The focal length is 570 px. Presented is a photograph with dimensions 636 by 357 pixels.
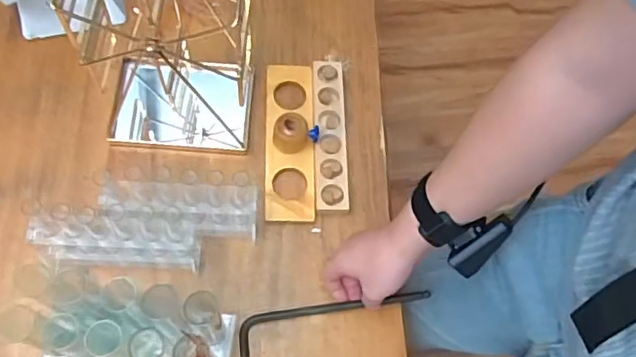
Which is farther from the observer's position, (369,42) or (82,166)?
(369,42)

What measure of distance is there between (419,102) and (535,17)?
0.560 meters

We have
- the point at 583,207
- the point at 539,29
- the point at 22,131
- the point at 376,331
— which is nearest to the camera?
the point at 583,207

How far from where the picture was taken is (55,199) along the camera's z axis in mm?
726

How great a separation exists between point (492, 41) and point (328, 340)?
4.686ft

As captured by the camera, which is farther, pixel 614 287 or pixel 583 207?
pixel 583 207

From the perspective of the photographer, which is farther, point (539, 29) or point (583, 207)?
point (539, 29)

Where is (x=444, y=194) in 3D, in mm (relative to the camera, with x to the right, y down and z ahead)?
(116, 14, 522)

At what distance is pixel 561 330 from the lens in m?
0.524

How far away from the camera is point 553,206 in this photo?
1.846 ft

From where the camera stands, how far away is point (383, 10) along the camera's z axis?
1.823m

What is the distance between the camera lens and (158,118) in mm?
942

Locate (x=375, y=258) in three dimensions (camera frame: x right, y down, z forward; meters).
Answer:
(0.058, 0.082, 0.579)

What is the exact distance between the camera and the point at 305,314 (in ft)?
2.247

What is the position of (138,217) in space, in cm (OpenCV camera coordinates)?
(-20.0, 4.3, 63.7)

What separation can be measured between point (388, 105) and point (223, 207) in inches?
42.80

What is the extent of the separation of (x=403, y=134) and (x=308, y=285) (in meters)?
0.972

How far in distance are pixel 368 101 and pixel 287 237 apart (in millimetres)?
236

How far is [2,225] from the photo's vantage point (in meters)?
0.701

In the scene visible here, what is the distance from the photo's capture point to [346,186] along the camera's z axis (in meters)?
0.751

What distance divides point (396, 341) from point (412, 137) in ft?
3.318

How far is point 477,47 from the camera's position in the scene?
1824 mm

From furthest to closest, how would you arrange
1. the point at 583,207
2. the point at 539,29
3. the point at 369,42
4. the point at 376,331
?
the point at 539,29, the point at 369,42, the point at 376,331, the point at 583,207
